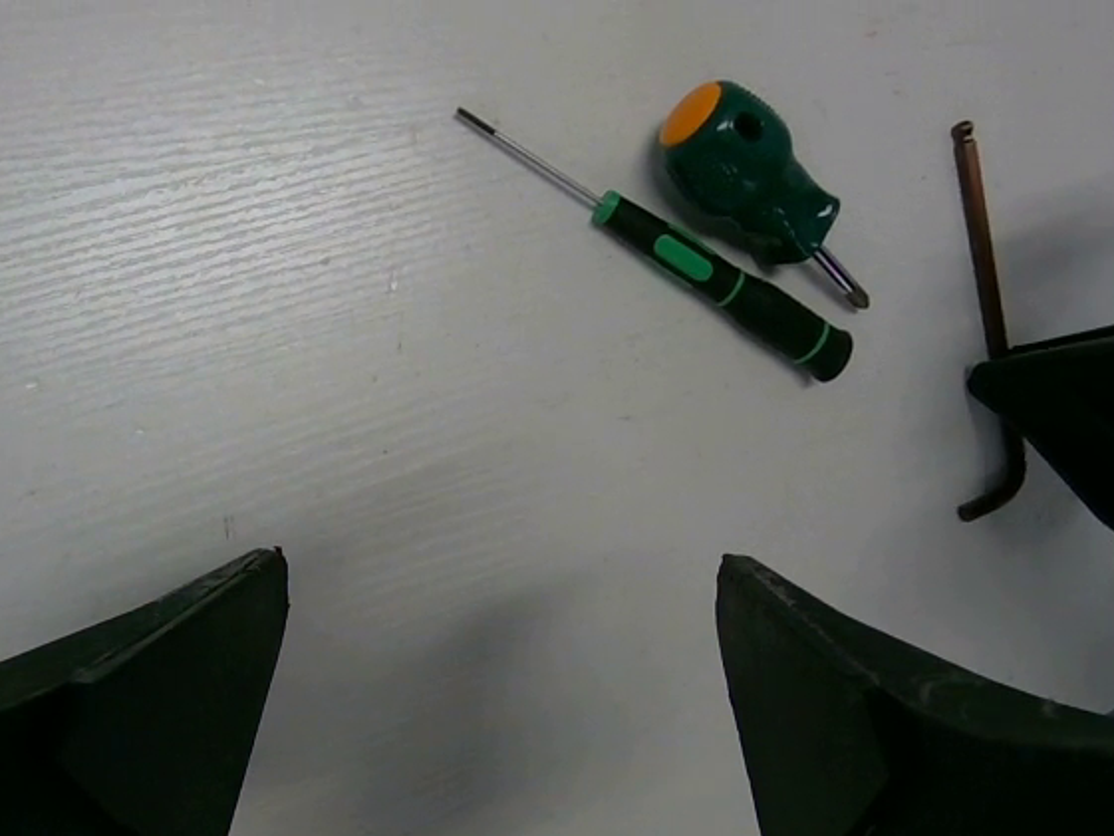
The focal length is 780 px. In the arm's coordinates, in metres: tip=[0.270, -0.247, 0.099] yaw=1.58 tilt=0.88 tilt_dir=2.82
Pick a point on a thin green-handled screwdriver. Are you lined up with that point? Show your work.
Thin green-handled screwdriver: at (767, 312)
Spot straight below the gripper: (401, 520)
Error right in the picture ≈ 0.115 m
Error up in the picture ≈ 0.064 m
Picture right, in the arm's axes = (cos(yaw), sin(yaw)) = (cos(1.58), sin(1.58)) = (-0.009, 1.000)
Picture up, in the arm's axes = (-sin(yaw), cos(yaw)) = (-1.000, -0.009)
Move = error right * picture right + error up * picture up = 0.115 * (-0.009, 1.000) + 0.064 * (-1.000, -0.009) = (-0.065, 0.114) m
Target = tip + move = (0.270, -0.247) + (-0.065, 0.114) = (0.205, -0.133) m
Distance to move = sqrt((-0.065)^2 + 0.114^2) = 0.131 m
Lined up (within 0.02 m)? 0.131 >= 0.02, so no
